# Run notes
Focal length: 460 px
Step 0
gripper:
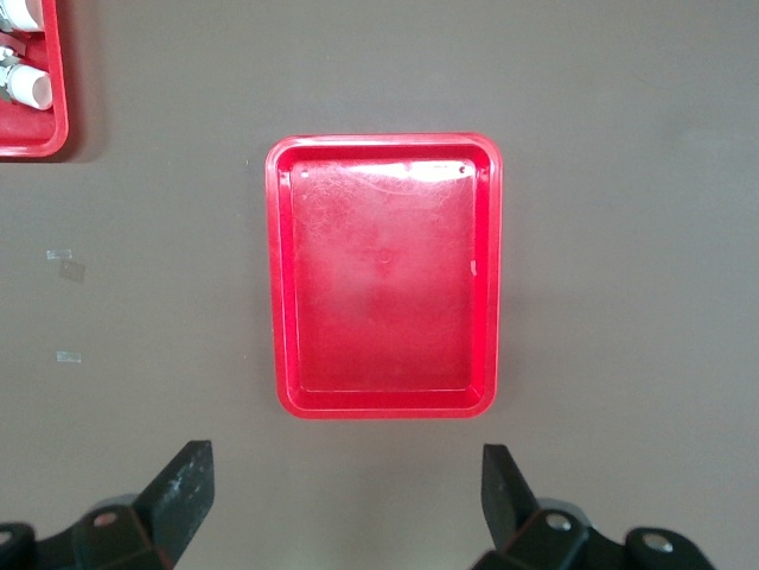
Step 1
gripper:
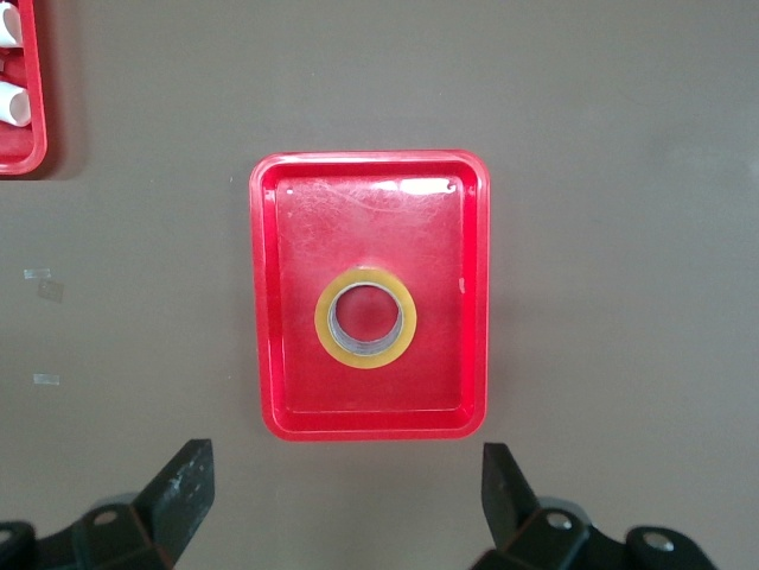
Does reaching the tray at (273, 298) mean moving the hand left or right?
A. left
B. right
A
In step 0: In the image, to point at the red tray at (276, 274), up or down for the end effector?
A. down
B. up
B
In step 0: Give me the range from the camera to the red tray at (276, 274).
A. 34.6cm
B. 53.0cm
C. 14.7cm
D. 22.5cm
B
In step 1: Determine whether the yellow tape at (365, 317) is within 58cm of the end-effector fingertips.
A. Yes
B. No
A
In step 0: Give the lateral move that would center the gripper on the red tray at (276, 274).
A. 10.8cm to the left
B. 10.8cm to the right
A
